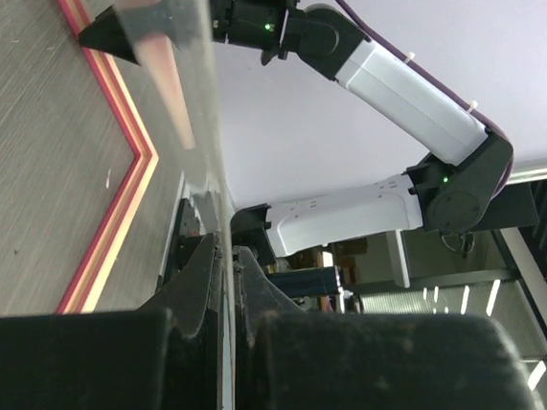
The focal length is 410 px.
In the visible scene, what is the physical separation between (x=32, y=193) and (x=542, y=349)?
439.3 cm

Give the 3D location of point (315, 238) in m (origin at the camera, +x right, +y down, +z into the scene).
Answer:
(0.055, 0.044, 0.562)

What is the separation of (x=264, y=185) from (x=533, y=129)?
548mm

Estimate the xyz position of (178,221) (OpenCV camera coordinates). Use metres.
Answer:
(-0.147, 0.026, 0.631)

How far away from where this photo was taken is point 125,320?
3.9cm

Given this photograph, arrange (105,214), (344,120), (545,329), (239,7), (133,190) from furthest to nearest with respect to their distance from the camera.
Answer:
(545,329) > (344,120) > (133,190) > (105,214) > (239,7)

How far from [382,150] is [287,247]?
416 mm

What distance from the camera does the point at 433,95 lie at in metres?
0.455

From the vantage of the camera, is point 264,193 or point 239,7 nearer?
point 239,7

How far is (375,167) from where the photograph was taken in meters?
0.915

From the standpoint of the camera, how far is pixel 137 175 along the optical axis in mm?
514

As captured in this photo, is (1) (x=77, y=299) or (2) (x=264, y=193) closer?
(1) (x=77, y=299)

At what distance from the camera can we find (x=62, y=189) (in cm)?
37.5

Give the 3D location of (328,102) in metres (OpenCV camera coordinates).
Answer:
(0.103, -0.197, 0.799)

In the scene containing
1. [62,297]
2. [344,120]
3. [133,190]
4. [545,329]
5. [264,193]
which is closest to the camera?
[62,297]

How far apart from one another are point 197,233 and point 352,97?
1.278ft

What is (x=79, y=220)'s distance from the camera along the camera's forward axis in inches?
15.50

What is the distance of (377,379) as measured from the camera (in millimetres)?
32

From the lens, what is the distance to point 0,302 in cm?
28.6

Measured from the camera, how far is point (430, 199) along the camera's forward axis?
0.515 m

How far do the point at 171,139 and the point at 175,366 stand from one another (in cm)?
64.7

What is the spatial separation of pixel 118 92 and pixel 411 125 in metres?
0.346

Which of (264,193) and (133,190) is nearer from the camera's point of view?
(133,190)
